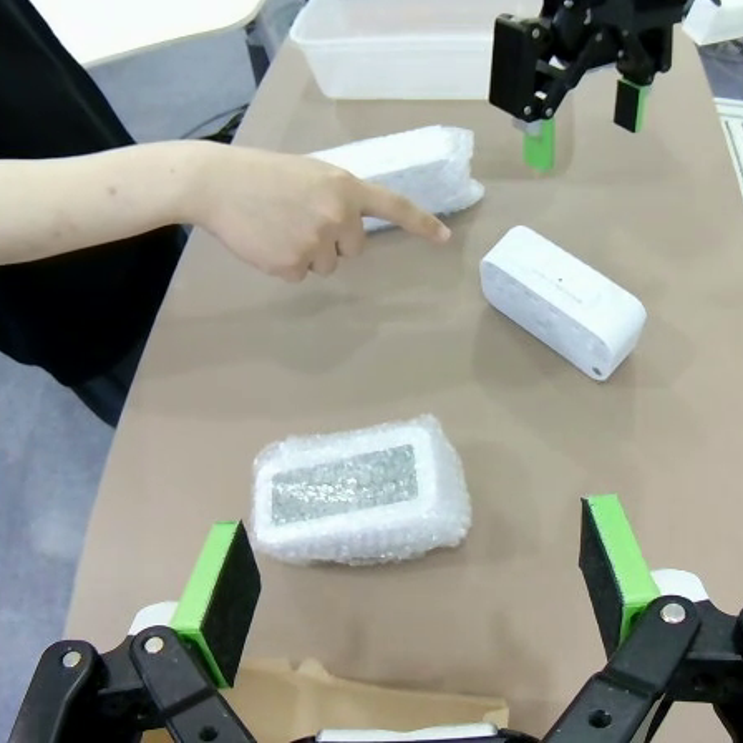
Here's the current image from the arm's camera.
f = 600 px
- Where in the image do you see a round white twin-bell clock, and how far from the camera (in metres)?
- No round white twin-bell clock in this image.
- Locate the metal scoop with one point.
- Metal scoop not found.
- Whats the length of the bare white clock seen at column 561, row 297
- 0.137 meters.
